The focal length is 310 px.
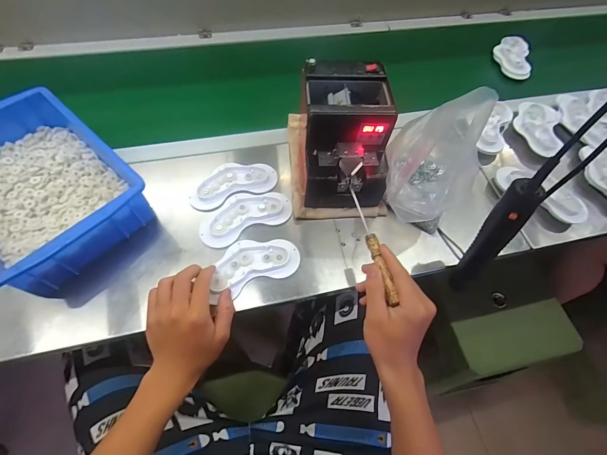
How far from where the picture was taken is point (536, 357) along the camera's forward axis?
2.382 feet

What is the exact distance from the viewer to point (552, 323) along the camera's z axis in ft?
2.420

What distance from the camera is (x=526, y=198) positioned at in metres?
0.356

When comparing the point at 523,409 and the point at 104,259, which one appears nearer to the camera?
the point at 104,259

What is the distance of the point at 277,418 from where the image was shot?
0.496 m

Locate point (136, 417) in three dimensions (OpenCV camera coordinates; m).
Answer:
(-0.191, 0.217, 0.356)

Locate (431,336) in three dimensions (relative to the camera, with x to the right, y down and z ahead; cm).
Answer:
(32.1, 27.2, 78.2)

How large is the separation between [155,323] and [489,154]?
0.642 metres

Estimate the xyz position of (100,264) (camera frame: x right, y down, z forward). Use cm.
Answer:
(-30.4, 5.6, 46.9)

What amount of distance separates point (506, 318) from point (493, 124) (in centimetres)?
44.9

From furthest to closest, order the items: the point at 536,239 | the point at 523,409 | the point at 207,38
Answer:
the point at 523,409, the point at 207,38, the point at 536,239

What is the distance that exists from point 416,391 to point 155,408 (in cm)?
30.0

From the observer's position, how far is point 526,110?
0.664 m

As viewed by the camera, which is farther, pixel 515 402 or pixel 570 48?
pixel 515 402

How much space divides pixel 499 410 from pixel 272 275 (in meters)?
1.036

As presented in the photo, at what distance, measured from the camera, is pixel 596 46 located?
0.755 m

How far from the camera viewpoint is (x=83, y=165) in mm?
505

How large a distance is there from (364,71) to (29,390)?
55.78 inches

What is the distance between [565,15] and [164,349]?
1182 mm

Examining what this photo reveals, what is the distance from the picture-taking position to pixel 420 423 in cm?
33.9

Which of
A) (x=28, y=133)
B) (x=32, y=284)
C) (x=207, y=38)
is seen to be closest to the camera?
(x=32, y=284)

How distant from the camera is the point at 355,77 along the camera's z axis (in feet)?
1.553

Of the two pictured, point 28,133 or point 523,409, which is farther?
point 523,409
